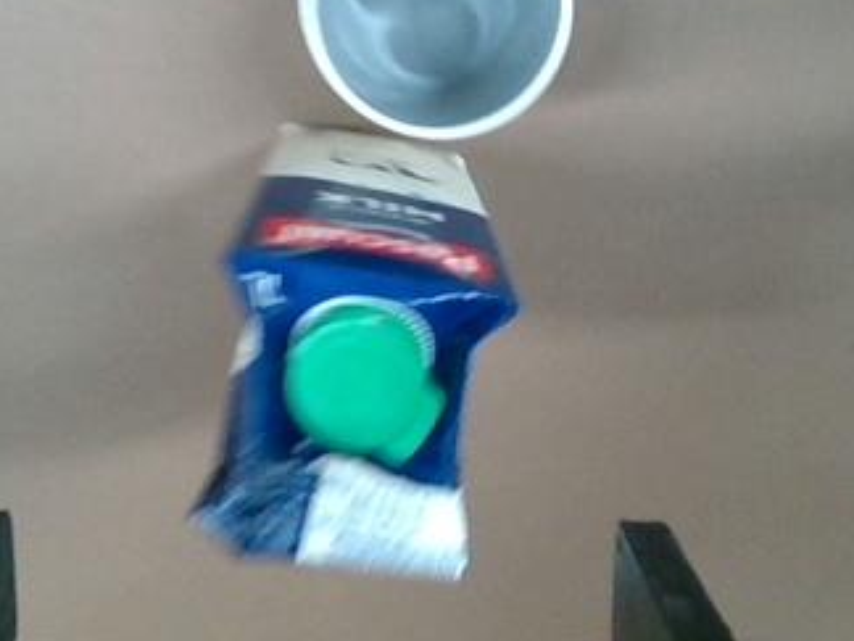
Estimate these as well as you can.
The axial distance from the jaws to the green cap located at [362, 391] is 2.8 inches.
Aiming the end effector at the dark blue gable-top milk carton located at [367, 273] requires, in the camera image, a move up.
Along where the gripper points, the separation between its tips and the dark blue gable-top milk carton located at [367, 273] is 3.2 inches.
